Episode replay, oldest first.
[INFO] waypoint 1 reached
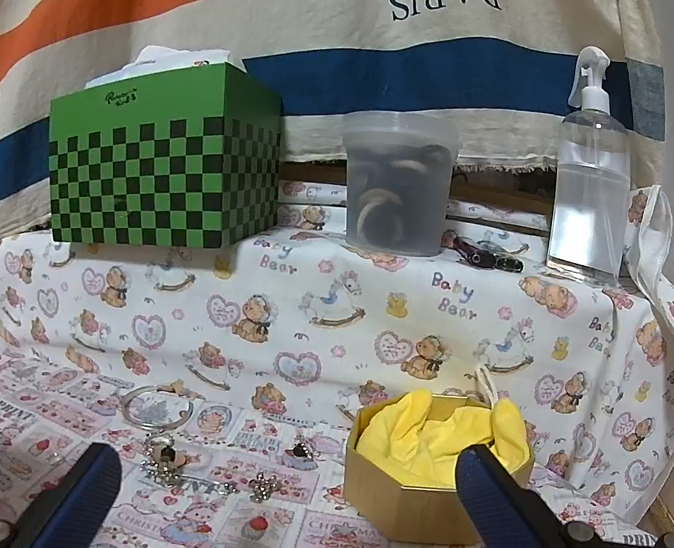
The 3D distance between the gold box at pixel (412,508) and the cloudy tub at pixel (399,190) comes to 211 mm.
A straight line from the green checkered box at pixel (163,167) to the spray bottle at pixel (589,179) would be 340 mm long.
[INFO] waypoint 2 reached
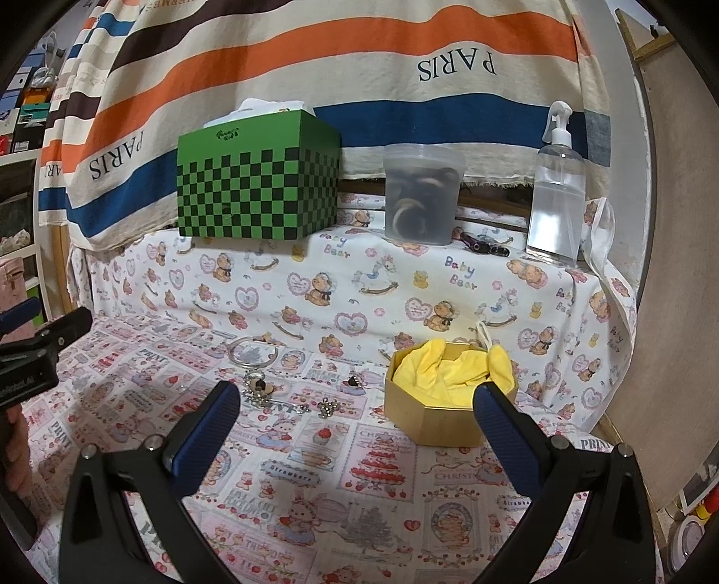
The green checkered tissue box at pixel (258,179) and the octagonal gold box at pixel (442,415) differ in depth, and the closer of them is the octagonal gold box.
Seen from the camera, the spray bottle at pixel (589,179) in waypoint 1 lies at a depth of 284 mm.
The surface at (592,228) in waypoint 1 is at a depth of 291 mm.
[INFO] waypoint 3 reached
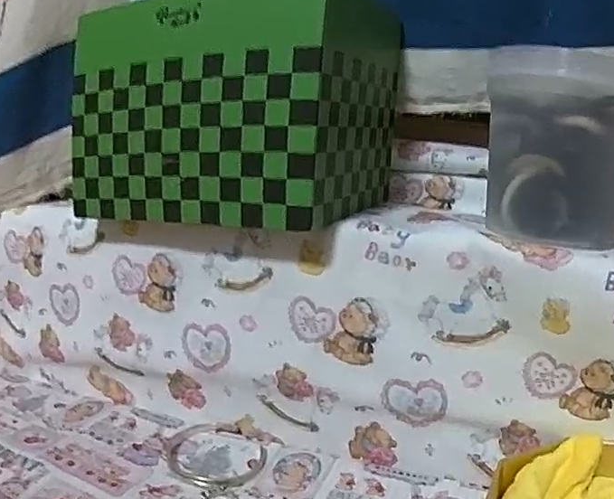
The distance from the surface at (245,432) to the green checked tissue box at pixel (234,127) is 193 mm.
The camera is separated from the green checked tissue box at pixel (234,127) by 285 mm.
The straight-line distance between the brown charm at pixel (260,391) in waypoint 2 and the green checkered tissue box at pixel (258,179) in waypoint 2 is 214 mm.
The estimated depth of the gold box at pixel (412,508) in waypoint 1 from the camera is 181 mm.
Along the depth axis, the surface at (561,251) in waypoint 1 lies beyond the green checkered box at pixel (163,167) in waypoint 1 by 54 mm.
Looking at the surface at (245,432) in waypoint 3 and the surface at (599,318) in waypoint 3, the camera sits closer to the surface at (599,318) in waypoint 3.
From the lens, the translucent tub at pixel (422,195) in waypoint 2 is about 261 mm away.
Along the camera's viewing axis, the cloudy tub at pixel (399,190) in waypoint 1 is 284 mm out.
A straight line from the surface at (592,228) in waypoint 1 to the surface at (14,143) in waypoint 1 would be 557 mm long.
